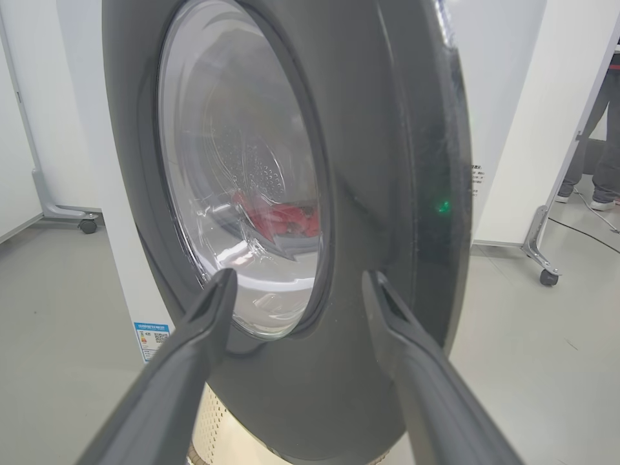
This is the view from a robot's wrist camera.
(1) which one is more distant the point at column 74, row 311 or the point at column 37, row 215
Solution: point at column 37, row 215
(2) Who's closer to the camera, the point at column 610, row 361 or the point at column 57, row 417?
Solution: point at column 57, row 417
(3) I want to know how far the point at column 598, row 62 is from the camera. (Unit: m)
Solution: 0.885
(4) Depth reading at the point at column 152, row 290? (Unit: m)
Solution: 0.527
